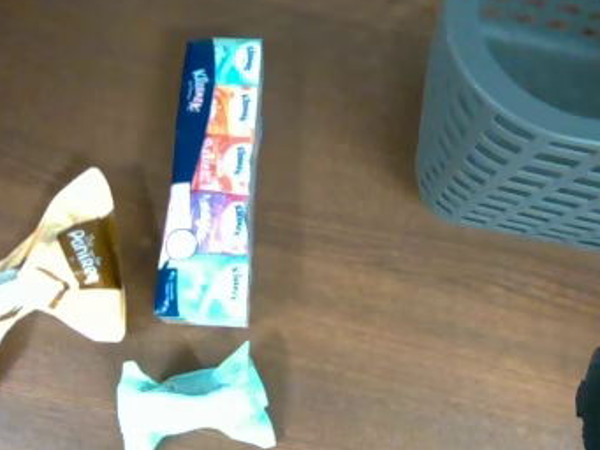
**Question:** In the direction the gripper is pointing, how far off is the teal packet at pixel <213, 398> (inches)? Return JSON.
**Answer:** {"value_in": 9.7}

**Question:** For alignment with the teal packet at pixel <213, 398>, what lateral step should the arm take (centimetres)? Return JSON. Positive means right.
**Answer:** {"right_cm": -7.2}

